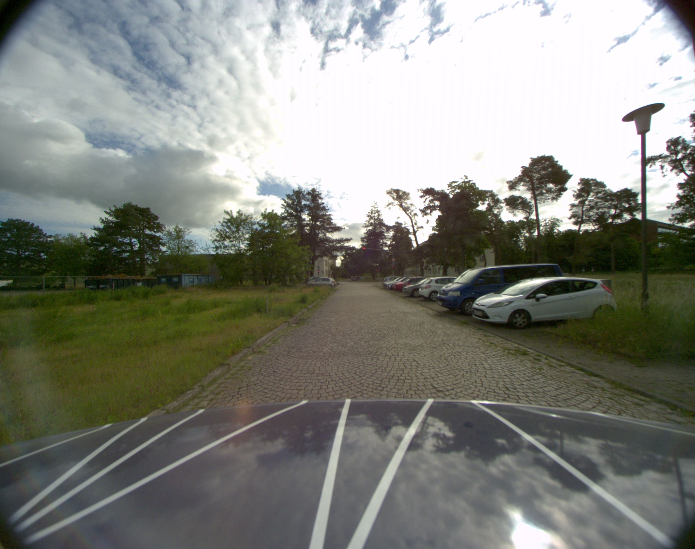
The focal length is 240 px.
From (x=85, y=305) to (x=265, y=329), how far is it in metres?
13.6

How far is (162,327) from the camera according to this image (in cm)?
763

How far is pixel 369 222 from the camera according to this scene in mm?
75967

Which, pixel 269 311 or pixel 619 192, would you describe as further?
pixel 619 192

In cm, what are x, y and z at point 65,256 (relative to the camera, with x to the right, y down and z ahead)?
(-6329, -459, 5449)

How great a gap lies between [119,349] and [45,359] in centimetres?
112

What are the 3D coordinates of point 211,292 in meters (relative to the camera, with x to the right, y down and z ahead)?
(-13.57, 1.48, 24.13)

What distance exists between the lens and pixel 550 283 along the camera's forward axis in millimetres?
7673

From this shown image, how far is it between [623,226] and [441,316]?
56.6m

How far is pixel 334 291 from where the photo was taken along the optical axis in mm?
27210

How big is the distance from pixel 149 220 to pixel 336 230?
44428 millimetres

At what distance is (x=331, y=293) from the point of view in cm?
2455

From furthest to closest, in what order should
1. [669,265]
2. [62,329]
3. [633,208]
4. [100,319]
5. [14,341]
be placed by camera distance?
[669,265]
[633,208]
[100,319]
[62,329]
[14,341]

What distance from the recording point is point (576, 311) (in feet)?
23.1

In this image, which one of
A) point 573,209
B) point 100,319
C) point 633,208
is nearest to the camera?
point 100,319

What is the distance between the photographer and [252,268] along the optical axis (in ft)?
103

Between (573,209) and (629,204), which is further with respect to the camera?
(573,209)

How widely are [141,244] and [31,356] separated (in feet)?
199

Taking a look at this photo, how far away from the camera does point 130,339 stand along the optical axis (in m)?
6.30

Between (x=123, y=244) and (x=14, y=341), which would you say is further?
(x=123, y=244)

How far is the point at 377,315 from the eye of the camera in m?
10.4

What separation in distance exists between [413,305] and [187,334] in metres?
11.1

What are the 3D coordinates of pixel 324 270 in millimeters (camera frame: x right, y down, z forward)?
(-7334, -1894, 72734)
